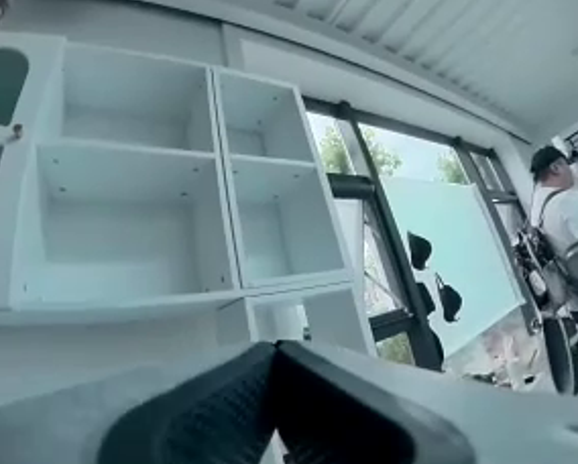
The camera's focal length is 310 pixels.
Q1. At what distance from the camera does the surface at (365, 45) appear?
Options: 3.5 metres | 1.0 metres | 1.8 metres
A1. 1.8 metres

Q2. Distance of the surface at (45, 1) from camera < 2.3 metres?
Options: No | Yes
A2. Yes

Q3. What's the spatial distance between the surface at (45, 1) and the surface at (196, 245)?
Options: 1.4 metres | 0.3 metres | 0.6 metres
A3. 1.4 metres

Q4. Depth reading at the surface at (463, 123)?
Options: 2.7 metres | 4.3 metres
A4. 2.7 metres

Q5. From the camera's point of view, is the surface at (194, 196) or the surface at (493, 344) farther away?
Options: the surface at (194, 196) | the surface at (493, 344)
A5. the surface at (493, 344)

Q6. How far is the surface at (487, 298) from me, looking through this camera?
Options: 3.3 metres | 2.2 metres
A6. 2.2 metres

